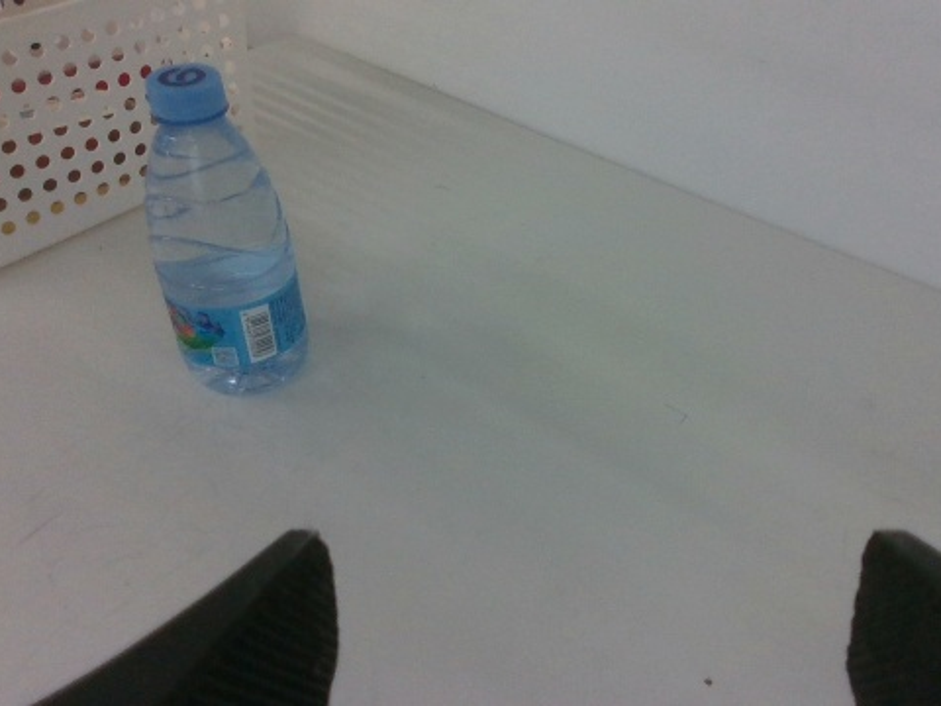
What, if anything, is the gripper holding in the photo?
Nothing; it is empty

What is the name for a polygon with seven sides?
A heptagon

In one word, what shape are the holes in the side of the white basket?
Round

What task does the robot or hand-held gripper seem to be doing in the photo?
It seems to be getting ready to pick up a water bottle.

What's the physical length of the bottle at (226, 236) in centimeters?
17

